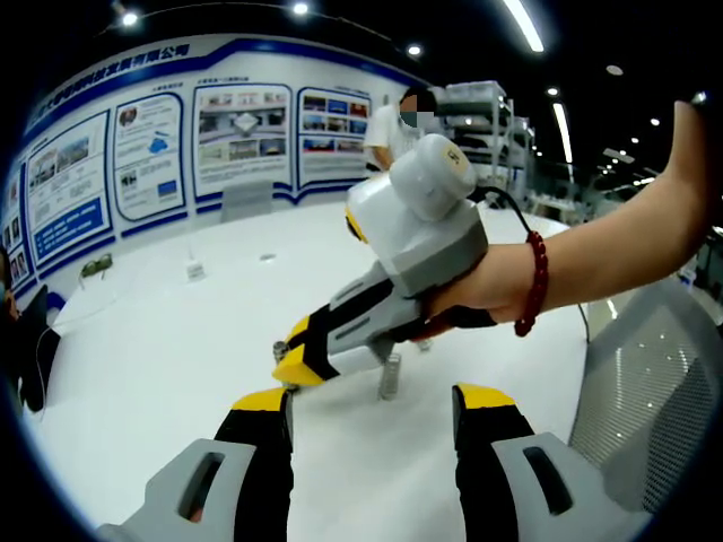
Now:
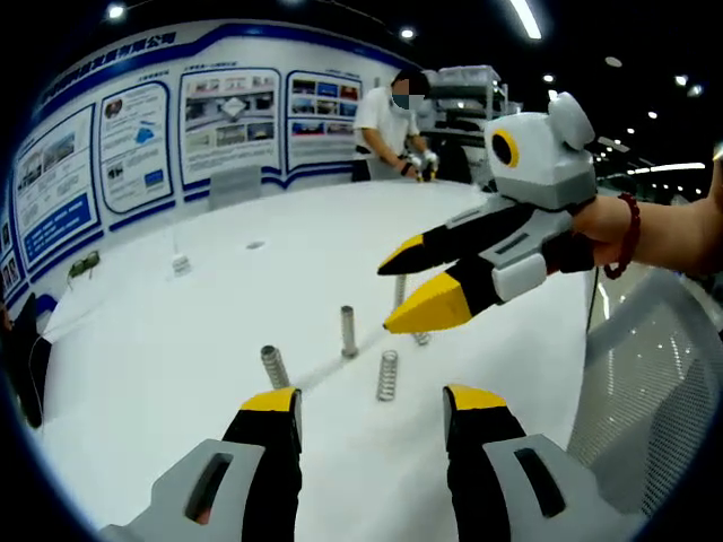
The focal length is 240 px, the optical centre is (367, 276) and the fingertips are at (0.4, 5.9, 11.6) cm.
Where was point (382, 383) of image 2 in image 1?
[385, 383]
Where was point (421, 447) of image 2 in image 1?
[423, 445]
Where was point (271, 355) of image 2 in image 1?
[282, 349]
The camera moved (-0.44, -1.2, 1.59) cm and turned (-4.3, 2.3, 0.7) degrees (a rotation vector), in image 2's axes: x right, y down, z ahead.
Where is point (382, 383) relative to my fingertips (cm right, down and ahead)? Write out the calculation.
In image 1: (385, 383)
Lens distortion: small
With the camera's turn undone = (385, 383) rotated by (4.3, -2.3, -0.7) degrees = (376, 362)
Shift in y = 362 - 383 = -21 px
Pixels from centre = 362 - 276 = 86 px
Depth = (focal length · move down - pixels from centre · move ahead) / shift = (240 · (-1.2) - 86 · 1.59) / (-21) = (-288 - 136.74) / (-21) = -424.74 / (-21) = 20.2 cm
Right of the camera ≈ 1.3 cm
Down from the camera ≈ 9.7 cm
From the fingertips = (right, down, depth) - fingertips = (1.3, 9.7, 20.2) - (0.4, 5.9, 11.6) = (0.9, 3.8, 8.6) cm
Between the fingers? no
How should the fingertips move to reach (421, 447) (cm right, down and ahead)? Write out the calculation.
In image 1: (423, 445)
Lens distortion: too large to triangulate
Depth by eye ≈ 14.5 cm
Right of the camera ≈ 4.1 cm
Down from the camera ≈ 13.0 cm
From the fingertips = (right, down, depth) - fingertips = (4.1, 13.0, 14.5) - (0.4, 5.9, 11.6) = (3.7, 7.1, 2.9) cm
Between the fingers? no
